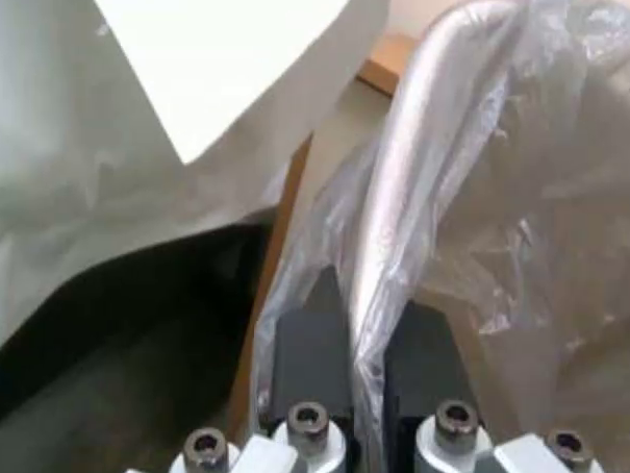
The spot at (x=159, y=392) or the spot at (x=413, y=237): which one is nearer the camera?
[a] the spot at (x=159, y=392)
[b] the spot at (x=413, y=237)
-> [b] the spot at (x=413, y=237)
What distance is the spot at (x=502, y=293) from the camera at?
[a] 37.4 centimetres
[b] 17.7 centimetres
[c] 8.3 centimetres
[d] 79.4 centimetres
-> [b] 17.7 centimetres
What distance separates the spot at (x=498, y=259) from the camera?
[a] 37.3 centimetres
[b] 17.4 centimetres
-> [b] 17.4 centimetres
Checking: how far is the spot at (x=571, y=89) from my camera right now?
[a] 26.4 centimetres
[b] 14.2 centimetres
-> [b] 14.2 centimetres
Compute the depth of the spot at (x=94, y=404) in camera coordinates.
[a] 65.0 centimetres
[b] 203.5 centimetres
[c] 95.1 centimetres
[d] 139.1 centimetres
-> [a] 65.0 centimetres
Please tell me the depth of the spot at (x=334, y=135) as seen from the camera.
[a] 183.7 centimetres
[b] 42.4 centimetres
[c] 88.2 centimetres
-> [b] 42.4 centimetres
